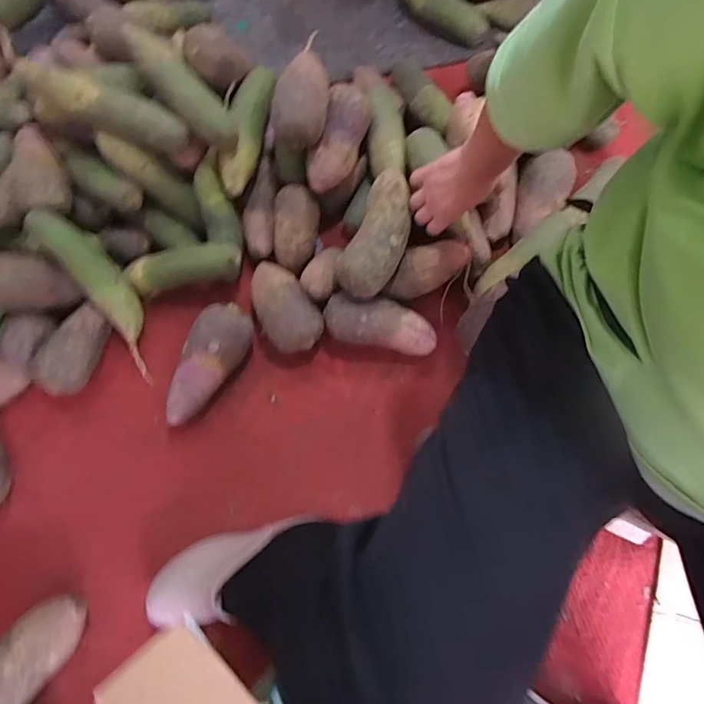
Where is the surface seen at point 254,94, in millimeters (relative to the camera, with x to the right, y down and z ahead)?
(-145, -384, 706)

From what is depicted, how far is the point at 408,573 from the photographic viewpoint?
0.320 m

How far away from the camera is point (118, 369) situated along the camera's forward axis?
70.9cm

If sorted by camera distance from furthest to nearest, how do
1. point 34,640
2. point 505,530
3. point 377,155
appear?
point 377,155 → point 34,640 → point 505,530

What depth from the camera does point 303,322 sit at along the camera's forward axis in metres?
0.655

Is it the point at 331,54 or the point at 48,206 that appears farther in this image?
the point at 331,54

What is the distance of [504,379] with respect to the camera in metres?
0.369

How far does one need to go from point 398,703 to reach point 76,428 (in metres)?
0.625

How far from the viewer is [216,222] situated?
72.8 cm

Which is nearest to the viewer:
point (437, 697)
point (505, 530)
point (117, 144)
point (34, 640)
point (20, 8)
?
point (437, 697)

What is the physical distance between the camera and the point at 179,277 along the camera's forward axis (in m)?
0.694

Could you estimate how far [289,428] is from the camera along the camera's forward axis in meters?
0.685

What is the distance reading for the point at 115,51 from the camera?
68.8 cm

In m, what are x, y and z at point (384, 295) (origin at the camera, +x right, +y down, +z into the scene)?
(0.047, -0.080, 0.676)

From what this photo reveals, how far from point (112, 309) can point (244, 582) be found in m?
0.432

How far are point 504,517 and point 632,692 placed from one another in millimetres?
456

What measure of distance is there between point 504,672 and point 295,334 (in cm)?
47.5

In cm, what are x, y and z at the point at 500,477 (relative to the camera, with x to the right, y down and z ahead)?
(11.1, 9.3, 34.6)

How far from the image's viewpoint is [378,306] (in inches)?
26.11

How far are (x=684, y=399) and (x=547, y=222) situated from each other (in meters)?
0.531

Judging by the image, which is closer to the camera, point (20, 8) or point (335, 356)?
point (335, 356)

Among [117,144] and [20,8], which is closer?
[117,144]

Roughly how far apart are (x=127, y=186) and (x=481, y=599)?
68.7cm
